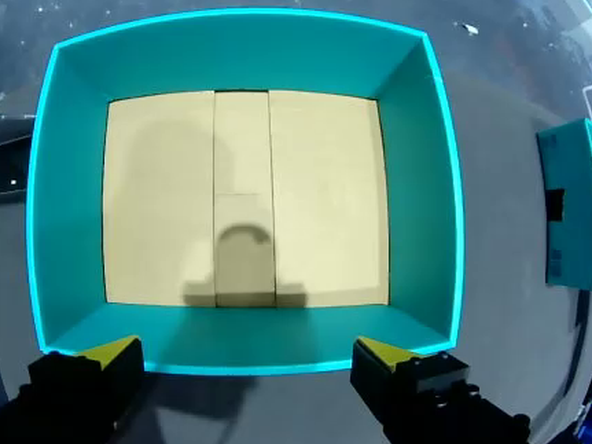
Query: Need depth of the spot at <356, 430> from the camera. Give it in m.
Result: 0.344
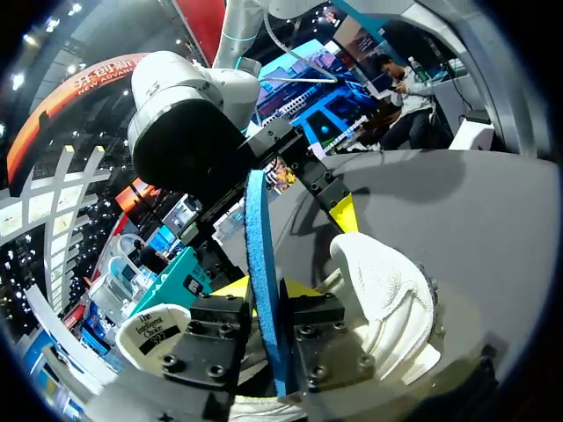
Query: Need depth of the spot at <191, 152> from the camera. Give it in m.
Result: 0.106
